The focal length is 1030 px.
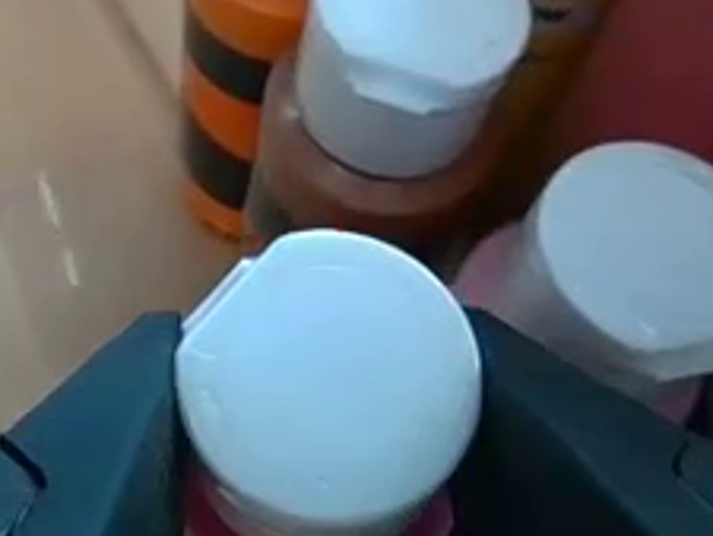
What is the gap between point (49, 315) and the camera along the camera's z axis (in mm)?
205

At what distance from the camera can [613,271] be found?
0.112 metres

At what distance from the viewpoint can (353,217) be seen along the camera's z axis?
0.474 feet

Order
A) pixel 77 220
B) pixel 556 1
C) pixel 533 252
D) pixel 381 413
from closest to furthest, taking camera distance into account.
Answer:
pixel 381 413, pixel 533 252, pixel 556 1, pixel 77 220

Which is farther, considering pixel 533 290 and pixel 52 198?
pixel 52 198

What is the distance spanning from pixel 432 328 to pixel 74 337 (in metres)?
0.129

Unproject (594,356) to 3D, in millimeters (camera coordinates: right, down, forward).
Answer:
(24, 9, 112)

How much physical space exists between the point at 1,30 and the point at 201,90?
8.5cm

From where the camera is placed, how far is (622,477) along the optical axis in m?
0.073

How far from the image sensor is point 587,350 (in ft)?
0.369

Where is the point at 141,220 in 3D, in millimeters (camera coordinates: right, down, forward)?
(-47, -10, 218)

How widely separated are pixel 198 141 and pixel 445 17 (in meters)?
0.076

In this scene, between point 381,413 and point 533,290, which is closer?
point 381,413

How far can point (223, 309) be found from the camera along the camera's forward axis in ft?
0.301

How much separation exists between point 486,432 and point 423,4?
0.189ft

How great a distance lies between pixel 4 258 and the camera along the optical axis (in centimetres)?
20.9

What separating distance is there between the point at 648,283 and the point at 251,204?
77 mm

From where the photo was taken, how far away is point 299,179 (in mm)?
147

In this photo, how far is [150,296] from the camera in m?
0.211

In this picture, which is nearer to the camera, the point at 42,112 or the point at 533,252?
the point at 533,252

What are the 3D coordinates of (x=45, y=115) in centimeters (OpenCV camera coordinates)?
(-7.1, -3.4, 22.6)

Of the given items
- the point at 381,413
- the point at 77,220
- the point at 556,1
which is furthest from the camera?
the point at 77,220

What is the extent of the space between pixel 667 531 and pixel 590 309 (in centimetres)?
4.6
